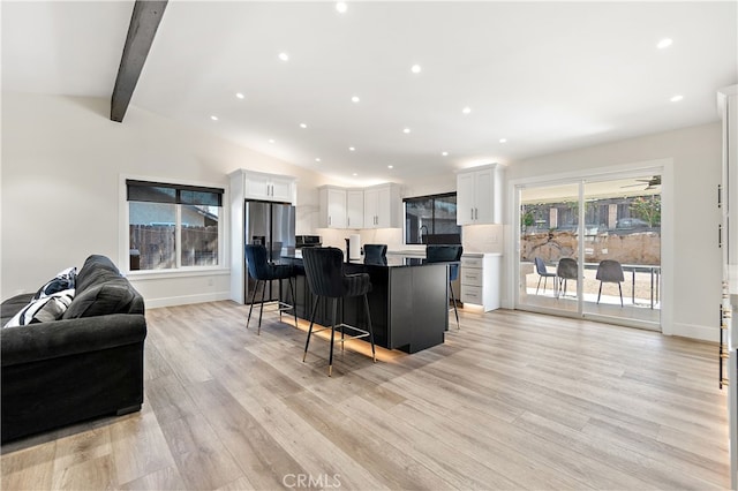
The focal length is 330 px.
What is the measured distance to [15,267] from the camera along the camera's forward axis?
434 cm

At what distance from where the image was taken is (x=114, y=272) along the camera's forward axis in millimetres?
2938

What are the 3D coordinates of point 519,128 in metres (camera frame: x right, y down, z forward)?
(1.91, -1.48, 4.15)

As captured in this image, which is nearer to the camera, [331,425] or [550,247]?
[331,425]

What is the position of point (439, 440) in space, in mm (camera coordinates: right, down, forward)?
(395, 1090, 1827)

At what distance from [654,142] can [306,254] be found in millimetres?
4433

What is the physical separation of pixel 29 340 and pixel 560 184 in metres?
5.86

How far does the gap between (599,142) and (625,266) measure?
171cm

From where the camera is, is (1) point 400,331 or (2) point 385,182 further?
(2) point 385,182

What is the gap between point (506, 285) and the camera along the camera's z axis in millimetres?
5406

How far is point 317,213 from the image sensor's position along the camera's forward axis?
722cm

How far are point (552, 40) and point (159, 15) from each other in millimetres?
3173

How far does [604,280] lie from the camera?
4605 mm

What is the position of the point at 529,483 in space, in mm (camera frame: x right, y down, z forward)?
(739, 1094, 1506)

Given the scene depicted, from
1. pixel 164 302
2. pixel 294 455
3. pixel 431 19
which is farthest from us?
pixel 164 302

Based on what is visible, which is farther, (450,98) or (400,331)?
(450,98)

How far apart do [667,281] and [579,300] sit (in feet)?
3.37

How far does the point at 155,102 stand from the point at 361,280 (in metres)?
4.47

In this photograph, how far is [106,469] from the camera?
1592 mm

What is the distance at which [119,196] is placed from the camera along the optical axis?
16.5ft

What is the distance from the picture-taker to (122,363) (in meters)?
2.04

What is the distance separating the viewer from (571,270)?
4.86 meters

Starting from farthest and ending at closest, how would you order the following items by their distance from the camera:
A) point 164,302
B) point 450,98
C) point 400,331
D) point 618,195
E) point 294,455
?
1. point 164,302
2. point 618,195
3. point 450,98
4. point 400,331
5. point 294,455
